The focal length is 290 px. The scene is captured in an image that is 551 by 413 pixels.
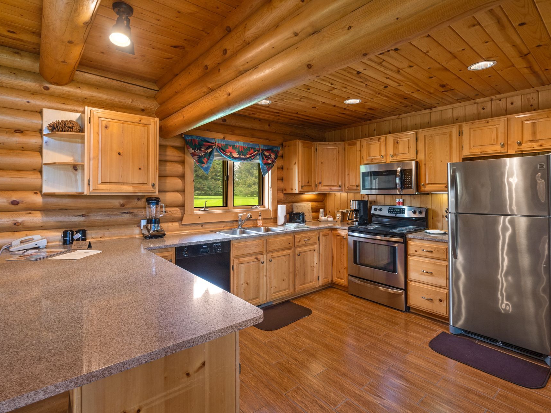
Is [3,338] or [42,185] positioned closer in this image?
[3,338]

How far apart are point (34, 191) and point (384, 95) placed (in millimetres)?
3685

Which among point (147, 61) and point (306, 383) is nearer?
point (306, 383)

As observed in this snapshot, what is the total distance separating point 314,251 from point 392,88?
7.30 feet

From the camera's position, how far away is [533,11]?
1.89 meters

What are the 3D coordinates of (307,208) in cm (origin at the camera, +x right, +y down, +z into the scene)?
(51, 4, 470)

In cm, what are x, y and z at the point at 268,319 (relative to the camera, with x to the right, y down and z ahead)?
(-9, 127, 326)

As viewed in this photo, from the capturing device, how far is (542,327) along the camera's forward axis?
2510 millimetres

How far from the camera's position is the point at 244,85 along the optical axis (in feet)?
6.70

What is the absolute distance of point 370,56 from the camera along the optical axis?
4.86 ft

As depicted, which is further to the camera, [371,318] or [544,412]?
[371,318]

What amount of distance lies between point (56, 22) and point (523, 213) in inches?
146

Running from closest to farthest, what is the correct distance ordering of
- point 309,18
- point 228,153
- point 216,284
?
point 309,18 < point 216,284 < point 228,153

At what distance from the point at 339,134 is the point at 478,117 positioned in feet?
6.52

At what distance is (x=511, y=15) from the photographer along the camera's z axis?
193cm

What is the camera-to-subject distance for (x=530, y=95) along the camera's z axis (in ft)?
10.5

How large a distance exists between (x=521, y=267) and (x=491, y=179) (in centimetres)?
81

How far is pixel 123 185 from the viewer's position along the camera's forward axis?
266 centimetres

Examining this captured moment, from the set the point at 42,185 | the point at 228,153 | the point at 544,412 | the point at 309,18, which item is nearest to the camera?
the point at 309,18

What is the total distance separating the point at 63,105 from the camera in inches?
103

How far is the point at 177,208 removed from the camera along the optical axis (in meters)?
3.40

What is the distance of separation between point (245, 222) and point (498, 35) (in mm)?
3133

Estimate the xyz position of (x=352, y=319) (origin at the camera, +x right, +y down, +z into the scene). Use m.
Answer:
(0.86, 1.26, 3.28)
